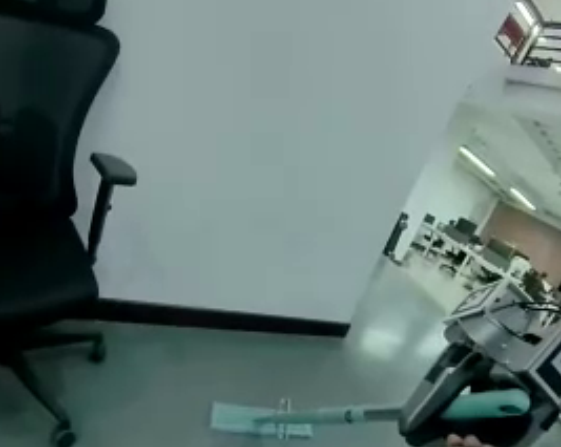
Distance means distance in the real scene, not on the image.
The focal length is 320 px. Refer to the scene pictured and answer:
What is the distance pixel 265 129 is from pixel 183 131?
0.296 meters

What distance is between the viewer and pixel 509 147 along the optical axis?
165.59 inches

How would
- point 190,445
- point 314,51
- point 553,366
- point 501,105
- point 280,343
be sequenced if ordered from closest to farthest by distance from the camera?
point 553,366
point 190,445
point 314,51
point 280,343
point 501,105

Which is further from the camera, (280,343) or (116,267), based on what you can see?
(280,343)

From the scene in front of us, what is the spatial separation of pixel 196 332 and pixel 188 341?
0.085 meters

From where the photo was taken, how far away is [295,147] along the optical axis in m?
1.363

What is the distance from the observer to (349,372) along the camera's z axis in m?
1.490

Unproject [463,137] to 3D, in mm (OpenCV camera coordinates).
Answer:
(2647, -1487, 4487)

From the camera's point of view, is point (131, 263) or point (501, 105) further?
point (501, 105)

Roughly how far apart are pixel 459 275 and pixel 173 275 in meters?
4.833

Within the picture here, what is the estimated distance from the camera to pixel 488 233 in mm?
5457

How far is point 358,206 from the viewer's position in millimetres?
1545

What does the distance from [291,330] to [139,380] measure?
84.3 centimetres

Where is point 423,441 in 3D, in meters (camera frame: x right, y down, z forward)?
(0.126, 0.202, 0.227)

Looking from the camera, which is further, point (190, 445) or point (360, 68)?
point (360, 68)

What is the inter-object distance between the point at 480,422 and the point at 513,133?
190.90 inches

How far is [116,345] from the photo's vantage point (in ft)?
3.985

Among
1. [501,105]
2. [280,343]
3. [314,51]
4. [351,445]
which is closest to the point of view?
[351,445]

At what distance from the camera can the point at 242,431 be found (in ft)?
3.160

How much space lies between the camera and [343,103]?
1.343 meters

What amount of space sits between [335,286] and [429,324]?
1.567m

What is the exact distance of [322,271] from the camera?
1.621 m

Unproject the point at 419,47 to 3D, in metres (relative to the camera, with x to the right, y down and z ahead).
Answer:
(0.538, -0.811, 1.319)
